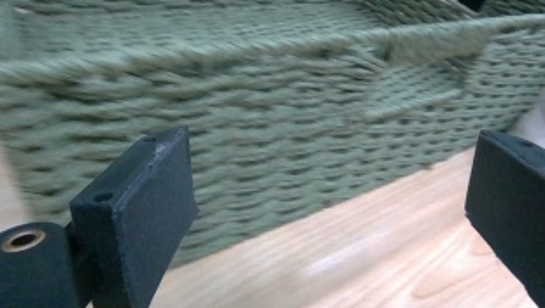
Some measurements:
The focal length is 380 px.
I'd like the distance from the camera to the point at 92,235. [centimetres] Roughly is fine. ~7 centimeters.
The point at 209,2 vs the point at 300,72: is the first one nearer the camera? No.
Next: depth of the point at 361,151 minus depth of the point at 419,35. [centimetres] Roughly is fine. ~5 centimeters.
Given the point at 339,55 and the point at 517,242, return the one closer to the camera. The point at 517,242.
